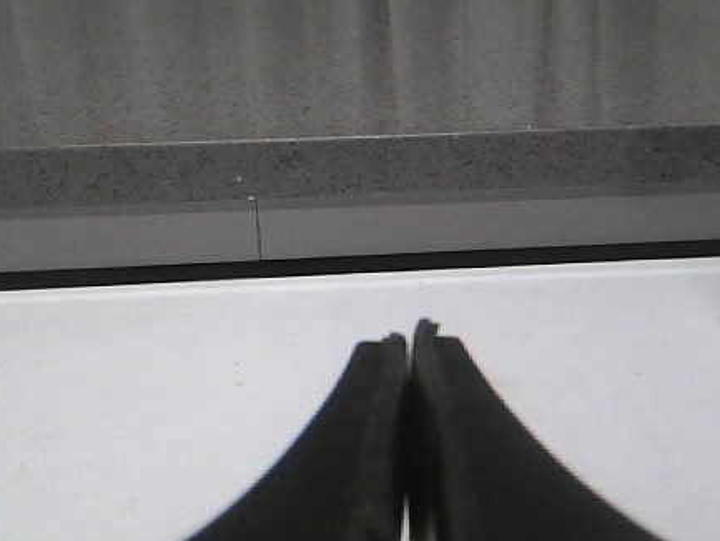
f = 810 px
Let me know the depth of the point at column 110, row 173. 51cm
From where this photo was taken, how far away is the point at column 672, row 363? 44cm
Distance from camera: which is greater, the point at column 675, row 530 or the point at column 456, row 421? the point at column 675, row 530
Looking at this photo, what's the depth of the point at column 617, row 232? 54cm
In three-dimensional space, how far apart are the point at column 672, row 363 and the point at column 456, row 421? 38cm
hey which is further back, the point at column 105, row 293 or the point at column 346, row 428 the point at column 105, row 293
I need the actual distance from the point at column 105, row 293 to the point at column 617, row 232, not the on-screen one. 34cm
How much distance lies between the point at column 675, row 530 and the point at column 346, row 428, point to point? 29cm
